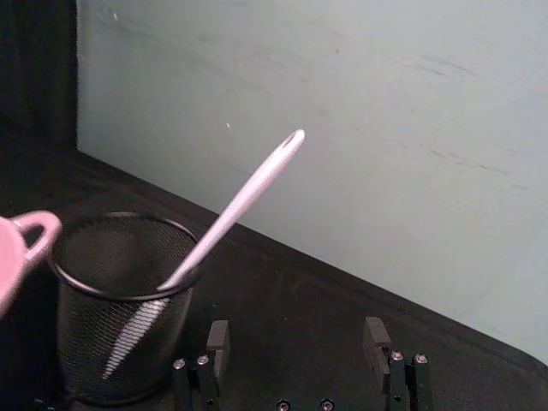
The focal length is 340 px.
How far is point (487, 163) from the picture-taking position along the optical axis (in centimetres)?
62.2

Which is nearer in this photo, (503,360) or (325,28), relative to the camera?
(503,360)

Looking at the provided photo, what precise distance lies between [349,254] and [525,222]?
1.126 feet

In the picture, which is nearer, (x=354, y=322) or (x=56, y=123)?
(x=354, y=322)

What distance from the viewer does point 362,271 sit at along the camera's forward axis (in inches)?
30.55

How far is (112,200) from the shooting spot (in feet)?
1.395

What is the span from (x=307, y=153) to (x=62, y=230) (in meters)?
0.565

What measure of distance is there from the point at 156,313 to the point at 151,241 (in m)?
0.067

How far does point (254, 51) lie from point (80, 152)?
38.6cm

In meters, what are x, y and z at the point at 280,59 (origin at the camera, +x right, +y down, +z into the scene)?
(0.014, -0.294, 0.672)

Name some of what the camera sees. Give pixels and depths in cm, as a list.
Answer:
- spoon [235,206]: 20.6 cm
- cup [121,318]: 18.8 cm

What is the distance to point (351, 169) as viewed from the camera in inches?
27.66

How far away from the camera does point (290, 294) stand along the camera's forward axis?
36.8 cm

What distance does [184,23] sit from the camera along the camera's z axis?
70.8 cm

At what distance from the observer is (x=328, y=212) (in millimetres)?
751

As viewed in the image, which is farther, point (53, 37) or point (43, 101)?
point (43, 101)

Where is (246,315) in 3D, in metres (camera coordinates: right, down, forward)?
(-0.027, 0.106, 0.328)

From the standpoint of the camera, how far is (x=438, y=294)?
0.739 meters
